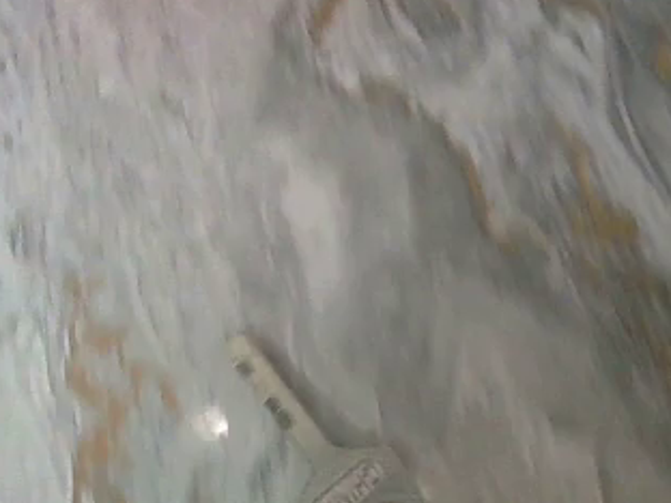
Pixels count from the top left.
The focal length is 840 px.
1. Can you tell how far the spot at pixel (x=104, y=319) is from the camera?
Roughly 12.1 centimeters.
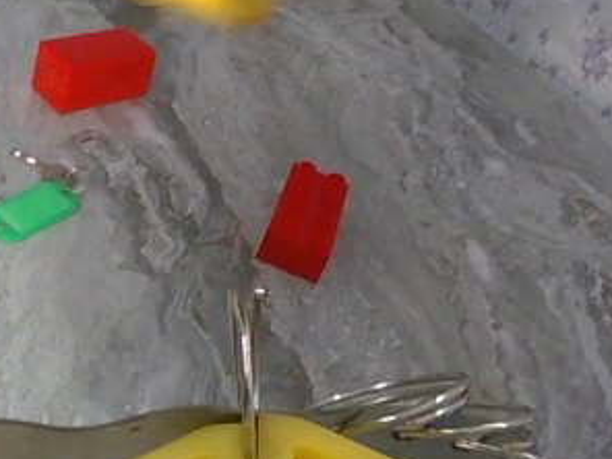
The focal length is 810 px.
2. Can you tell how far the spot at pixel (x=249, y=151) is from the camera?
Roughly 45.1 centimeters.
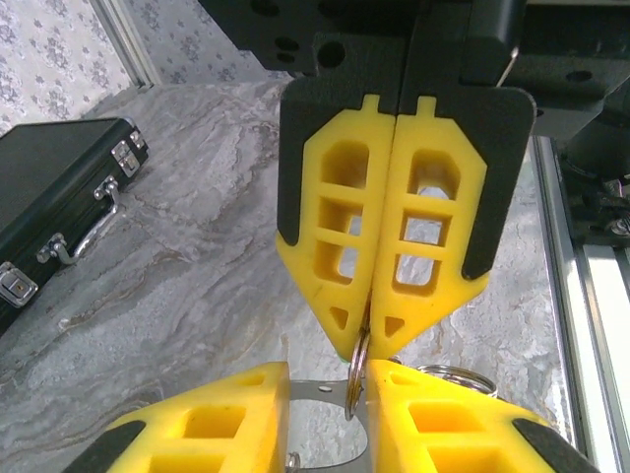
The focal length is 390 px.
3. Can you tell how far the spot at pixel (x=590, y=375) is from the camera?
Roughly 25.1 centimeters.
